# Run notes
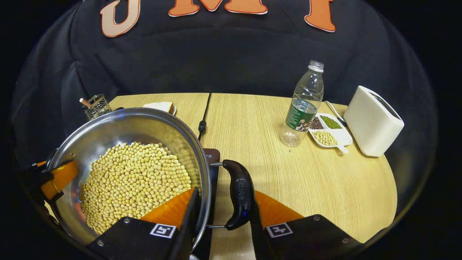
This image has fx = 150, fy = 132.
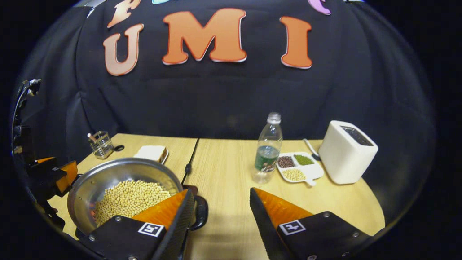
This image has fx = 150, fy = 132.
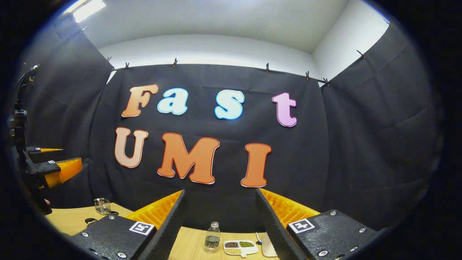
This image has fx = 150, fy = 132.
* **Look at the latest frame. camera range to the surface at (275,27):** 184.4 centimetres
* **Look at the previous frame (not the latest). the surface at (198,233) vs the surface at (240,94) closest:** the surface at (198,233)
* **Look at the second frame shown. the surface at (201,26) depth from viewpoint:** 44.4 centimetres
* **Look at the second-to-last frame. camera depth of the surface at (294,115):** 67.7 centimetres
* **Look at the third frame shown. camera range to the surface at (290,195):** 77.5 centimetres
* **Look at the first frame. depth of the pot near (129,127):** 19.6 centimetres
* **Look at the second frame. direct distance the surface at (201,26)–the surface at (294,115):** 64.1 centimetres
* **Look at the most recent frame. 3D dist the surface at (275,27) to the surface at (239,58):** 100.9 centimetres
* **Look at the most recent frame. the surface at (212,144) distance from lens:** 84.4 centimetres
